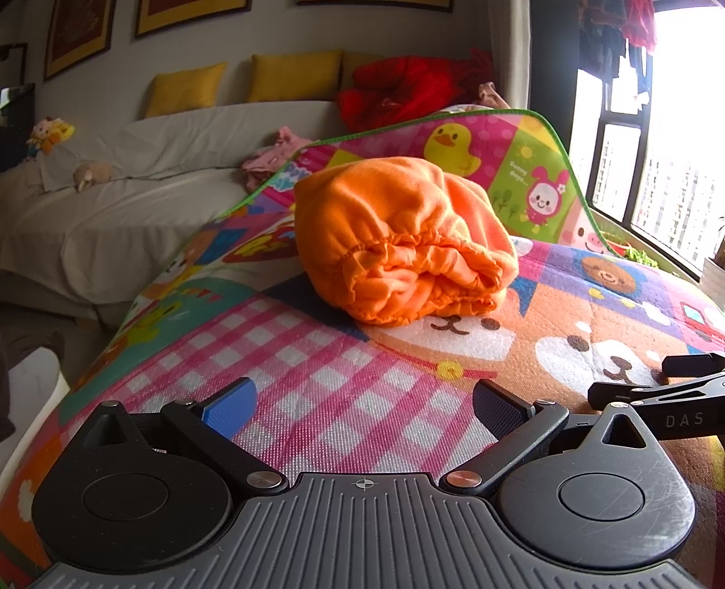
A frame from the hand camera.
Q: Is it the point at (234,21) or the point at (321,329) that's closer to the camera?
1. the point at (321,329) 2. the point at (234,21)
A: 1
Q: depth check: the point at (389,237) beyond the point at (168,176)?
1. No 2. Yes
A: 1
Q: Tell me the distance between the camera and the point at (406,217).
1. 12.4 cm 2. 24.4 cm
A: 2
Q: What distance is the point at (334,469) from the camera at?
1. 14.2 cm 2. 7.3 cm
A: 1
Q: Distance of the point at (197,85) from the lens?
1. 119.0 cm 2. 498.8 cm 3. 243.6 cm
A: 1
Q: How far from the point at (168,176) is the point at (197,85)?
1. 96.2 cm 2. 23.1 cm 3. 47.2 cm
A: 3
